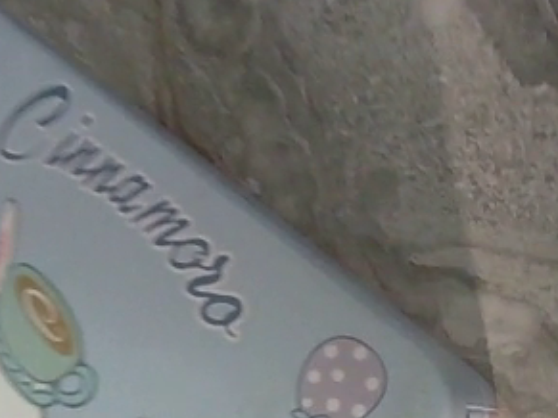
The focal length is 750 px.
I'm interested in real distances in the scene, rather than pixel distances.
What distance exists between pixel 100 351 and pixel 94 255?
0.021m

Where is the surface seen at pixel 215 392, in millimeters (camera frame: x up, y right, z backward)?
(-35, -12, -141)

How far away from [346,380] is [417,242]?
0.086 meters

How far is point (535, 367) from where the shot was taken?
0.622 feet

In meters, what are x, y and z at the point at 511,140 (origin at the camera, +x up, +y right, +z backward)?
(0.018, 0.062, -0.208)

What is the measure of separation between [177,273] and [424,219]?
87mm

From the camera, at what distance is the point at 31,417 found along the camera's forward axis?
0.158 meters

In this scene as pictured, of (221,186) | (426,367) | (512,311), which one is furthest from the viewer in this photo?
(512,311)

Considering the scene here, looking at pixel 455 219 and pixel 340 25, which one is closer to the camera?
pixel 455 219

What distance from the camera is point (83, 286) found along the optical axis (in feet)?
0.526

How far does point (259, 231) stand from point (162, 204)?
0.94 inches

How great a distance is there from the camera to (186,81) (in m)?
0.257

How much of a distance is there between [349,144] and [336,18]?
0.042 meters

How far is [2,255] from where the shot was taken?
0.565 feet

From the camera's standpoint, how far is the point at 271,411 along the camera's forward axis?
0.446ft

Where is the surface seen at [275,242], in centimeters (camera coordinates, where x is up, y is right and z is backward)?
(-0.7, -0.1, -14.4)

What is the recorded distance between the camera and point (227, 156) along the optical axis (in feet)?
0.799

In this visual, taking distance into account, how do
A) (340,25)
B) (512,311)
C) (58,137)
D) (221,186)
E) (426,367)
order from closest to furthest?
(426,367) → (221,186) → (58,137) → (512,311) → (340,25)

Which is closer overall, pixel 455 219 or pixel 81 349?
pixel 81 349

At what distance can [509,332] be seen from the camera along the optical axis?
195mm

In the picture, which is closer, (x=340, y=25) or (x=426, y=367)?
(x=426, y=367)

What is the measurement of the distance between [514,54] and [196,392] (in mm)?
132

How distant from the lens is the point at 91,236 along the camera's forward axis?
0.162 metres
